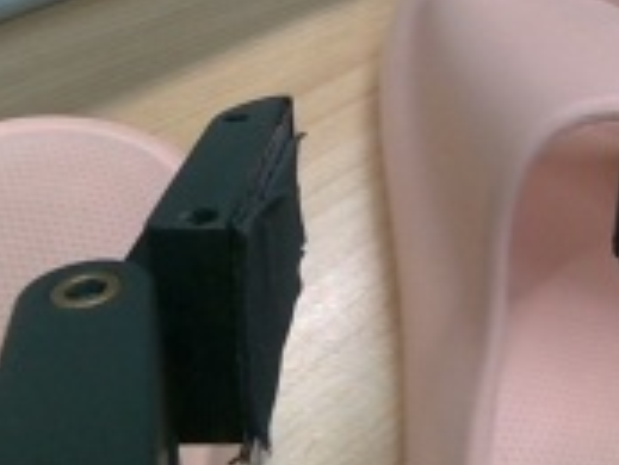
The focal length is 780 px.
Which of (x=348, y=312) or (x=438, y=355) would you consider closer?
(x=438, y=355)

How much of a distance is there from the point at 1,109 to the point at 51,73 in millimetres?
18

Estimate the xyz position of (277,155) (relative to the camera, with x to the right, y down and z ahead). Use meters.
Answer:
(-0.004, -0.010, 0.097)

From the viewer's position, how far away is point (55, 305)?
7.6cm

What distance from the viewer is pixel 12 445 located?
0.061 m

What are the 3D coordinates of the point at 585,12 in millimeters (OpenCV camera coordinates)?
(69, -55, 184)

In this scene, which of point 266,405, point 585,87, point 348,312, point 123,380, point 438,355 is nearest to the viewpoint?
point 123,380

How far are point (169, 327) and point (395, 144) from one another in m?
0.144

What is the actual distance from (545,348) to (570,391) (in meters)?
0.012

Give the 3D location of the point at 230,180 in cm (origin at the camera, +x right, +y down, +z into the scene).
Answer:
(-0.8, -0.6, 8.8)

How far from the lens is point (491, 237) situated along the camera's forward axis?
0.522ft

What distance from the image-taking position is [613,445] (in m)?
0.166

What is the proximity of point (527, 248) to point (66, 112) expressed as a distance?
135 millimetres

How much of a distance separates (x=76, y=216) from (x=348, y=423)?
8.1cm

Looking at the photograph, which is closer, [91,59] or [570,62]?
[570,62]

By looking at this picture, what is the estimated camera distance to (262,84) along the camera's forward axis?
0.801ft

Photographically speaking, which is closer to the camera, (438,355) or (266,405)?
(266,405)

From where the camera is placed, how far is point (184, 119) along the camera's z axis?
234 mm

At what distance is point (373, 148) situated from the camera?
237 millimetres

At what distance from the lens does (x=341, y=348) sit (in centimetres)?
20.3

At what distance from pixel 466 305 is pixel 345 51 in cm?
11.5

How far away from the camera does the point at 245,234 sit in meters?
0.081

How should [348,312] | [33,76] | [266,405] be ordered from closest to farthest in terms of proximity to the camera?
[266,405] → [348,312] → [33,76]
